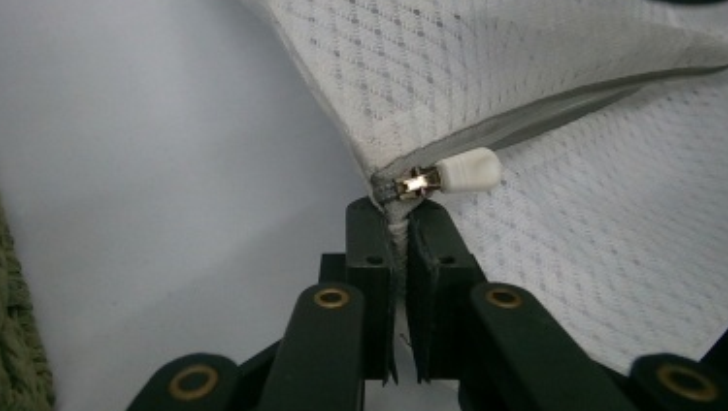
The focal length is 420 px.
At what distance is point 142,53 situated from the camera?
15.6 cm

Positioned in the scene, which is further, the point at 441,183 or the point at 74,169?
the point at 74,169

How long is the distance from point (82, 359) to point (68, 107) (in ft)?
0.280

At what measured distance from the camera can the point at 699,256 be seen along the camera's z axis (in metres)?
0.140

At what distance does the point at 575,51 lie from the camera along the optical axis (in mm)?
140

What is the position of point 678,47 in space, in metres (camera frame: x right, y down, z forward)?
(0.130, -0.066, 0.178)

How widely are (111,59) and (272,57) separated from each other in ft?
0.194

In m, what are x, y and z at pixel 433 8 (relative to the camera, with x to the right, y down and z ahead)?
(0.017, -0.049, 0.106)

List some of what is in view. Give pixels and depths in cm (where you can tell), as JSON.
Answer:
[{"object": "white mesh laundry bag", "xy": [560, 101]}, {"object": "small metal zipper slider", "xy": [416, 183], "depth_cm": 9.3}]

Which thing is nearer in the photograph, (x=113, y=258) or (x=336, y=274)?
(x=336, y=274)

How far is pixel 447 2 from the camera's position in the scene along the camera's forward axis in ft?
0.352

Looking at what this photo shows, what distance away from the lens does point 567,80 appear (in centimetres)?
14.2

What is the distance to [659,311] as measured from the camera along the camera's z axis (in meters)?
0.120

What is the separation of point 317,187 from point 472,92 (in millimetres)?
58

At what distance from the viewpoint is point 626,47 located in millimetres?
157

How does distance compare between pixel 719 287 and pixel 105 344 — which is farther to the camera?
pixel 719 287

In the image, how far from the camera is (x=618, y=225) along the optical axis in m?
0.140

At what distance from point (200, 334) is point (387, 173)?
0.210 ft
